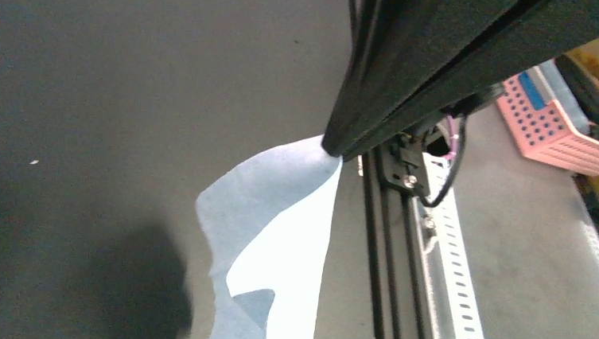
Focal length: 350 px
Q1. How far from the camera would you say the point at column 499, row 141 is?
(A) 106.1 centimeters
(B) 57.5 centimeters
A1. (B) 57.5 centimeters

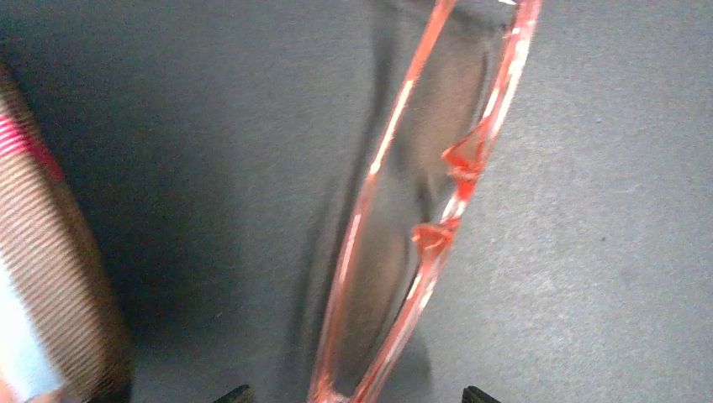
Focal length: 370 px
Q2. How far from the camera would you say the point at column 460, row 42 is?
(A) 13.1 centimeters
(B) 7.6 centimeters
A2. (A) 13.1 centimeters

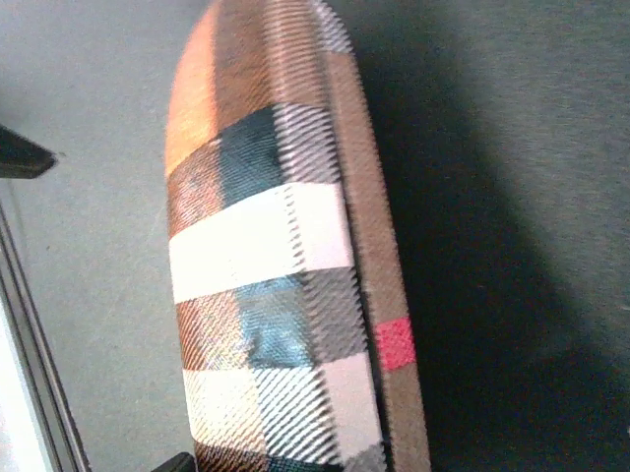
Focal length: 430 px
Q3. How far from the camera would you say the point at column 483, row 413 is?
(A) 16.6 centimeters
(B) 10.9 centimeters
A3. (B) 10.9 centimeters

